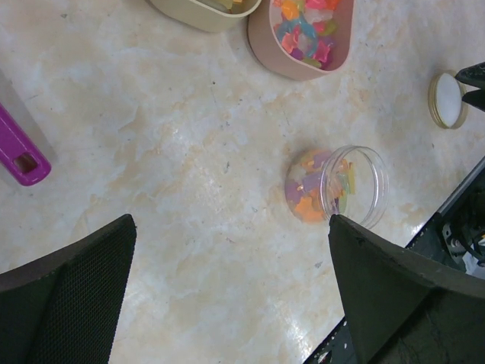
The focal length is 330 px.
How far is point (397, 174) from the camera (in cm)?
43.3
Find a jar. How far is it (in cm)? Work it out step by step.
Pixel: (335, 180)
Edge pixels: (286, 180), (388, 189)
Size in pixels = sqrt((388 - 286)^2 + (189 - 180)^2) = 102 px
Actual size: about 10.3 cm
Depth = focal length * actual size / size in pixels = 330 * 10.3 / 102 = 33.3 cm
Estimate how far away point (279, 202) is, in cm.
34.2
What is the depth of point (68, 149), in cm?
24.8
